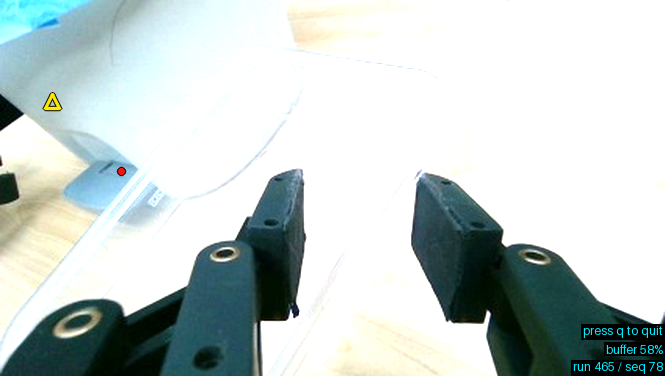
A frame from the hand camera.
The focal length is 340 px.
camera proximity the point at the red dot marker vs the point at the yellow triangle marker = point at the yellow triangle marker
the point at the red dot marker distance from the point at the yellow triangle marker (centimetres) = 7.4
